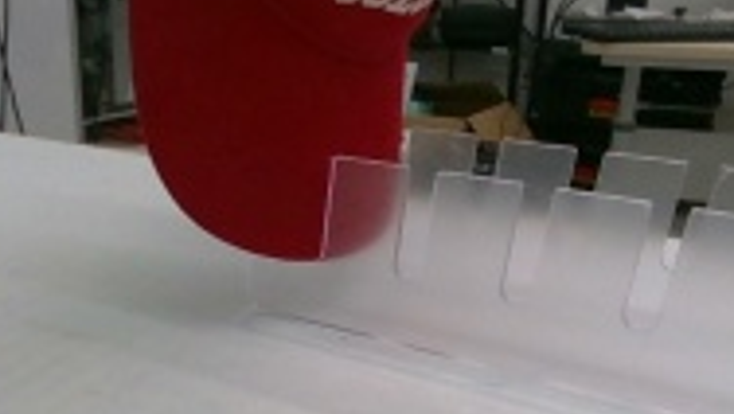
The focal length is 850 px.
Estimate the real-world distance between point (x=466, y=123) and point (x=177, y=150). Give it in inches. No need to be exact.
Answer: 103in
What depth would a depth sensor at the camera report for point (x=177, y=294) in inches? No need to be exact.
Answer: 14in
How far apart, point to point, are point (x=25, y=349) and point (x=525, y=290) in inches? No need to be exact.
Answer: 7in
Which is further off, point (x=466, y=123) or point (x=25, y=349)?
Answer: point (x=466, y=123)
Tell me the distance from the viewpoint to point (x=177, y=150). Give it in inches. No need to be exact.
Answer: 12in
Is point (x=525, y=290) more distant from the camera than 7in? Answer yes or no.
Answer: yes
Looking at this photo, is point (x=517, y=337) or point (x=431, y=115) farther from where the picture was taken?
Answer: point (x=431, y=115)
